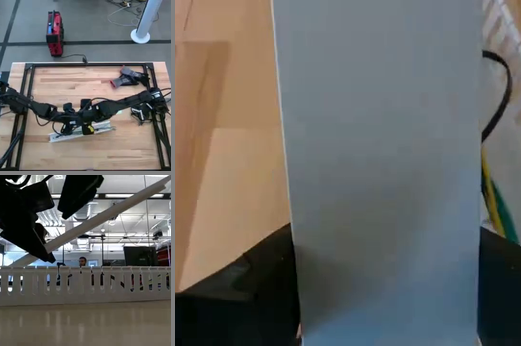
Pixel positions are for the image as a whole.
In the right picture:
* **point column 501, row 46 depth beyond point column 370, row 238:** 14.6 cm.
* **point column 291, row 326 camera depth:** 8.0 cm.
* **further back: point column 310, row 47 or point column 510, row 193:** Point column 510, row 193.
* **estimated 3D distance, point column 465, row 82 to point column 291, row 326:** 7.4 cm.
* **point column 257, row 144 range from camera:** 20.6 cm.
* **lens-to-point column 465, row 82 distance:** 7.1 cm.
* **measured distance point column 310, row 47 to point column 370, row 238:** 4.7 cm.
